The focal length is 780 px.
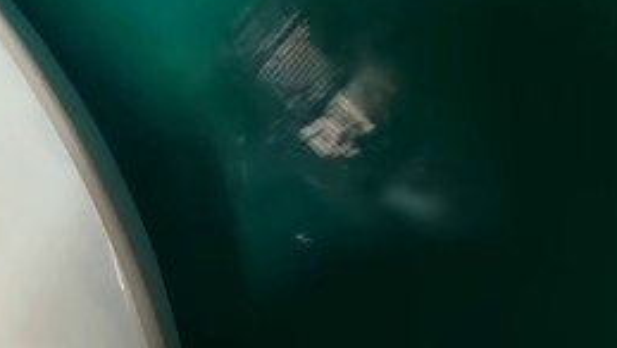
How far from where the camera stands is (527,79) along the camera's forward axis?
0.286 feet

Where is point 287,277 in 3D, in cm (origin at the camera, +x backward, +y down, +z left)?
(-9.6, 1.3, 0.3)

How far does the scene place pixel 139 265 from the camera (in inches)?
3.87

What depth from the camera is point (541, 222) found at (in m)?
0.089

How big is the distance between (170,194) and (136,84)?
1.4cm

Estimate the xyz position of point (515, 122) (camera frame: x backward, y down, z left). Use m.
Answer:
(-0.088, -0.005, -0.022)

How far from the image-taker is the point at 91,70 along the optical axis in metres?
0.096

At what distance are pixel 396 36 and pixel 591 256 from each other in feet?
0.105

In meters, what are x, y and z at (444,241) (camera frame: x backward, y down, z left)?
(-0.092, 0.008, -0.015)

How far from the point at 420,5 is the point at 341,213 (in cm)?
2.5

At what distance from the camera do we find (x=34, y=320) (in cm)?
10.1

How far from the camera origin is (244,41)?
92 mm

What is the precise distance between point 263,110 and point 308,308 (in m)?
0.025

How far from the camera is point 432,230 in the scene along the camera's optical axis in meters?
0.092

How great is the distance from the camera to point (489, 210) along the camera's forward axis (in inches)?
3.55

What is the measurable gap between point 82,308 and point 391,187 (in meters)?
0.044

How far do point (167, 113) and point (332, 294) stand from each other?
0.099 ft

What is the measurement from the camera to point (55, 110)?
3.77 inches
